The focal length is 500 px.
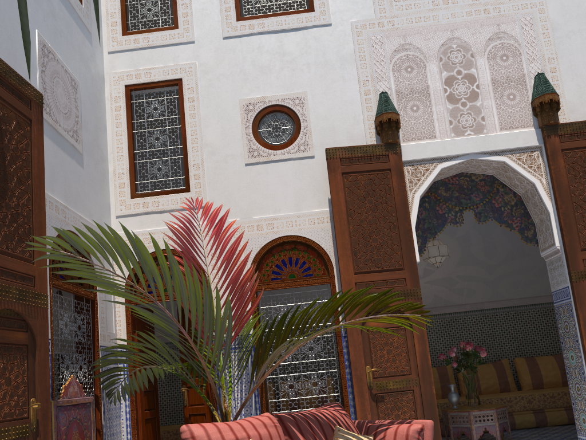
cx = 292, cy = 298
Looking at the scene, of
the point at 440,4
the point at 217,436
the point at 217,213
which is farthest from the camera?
the point at 440,4

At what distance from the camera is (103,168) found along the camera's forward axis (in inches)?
153

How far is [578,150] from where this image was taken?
12.3ft

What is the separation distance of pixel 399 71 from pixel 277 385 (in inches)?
142

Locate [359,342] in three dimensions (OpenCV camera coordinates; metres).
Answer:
(0.47, 0.31, 3.58)

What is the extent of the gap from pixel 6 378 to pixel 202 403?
1.67m

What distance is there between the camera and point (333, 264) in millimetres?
3780

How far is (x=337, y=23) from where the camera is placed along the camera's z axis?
13.4ft

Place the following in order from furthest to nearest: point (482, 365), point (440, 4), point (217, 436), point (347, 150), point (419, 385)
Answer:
point (482, 365), point (440, 4), point (347, 150), point (419, 385), point (217, 436)

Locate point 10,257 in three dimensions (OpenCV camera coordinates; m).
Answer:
(-1.34, -0.20, 2.37)

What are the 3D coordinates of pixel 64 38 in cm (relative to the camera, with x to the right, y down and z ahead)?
(-157, -179, 344)

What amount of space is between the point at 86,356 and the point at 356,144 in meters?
2.54

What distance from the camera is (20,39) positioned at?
2855mm

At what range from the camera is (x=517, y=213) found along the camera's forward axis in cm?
406

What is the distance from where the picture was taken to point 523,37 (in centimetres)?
397

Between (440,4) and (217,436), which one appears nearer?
(217,436)

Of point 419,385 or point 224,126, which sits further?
point 224,126

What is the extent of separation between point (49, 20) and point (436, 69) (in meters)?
2.81

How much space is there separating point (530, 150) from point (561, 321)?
1330mm

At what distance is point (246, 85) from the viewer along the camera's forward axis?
159 inches

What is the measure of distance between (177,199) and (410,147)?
1.85 metres

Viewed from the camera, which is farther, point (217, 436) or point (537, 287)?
point (537, 287)

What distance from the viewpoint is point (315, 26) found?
13.4 feet
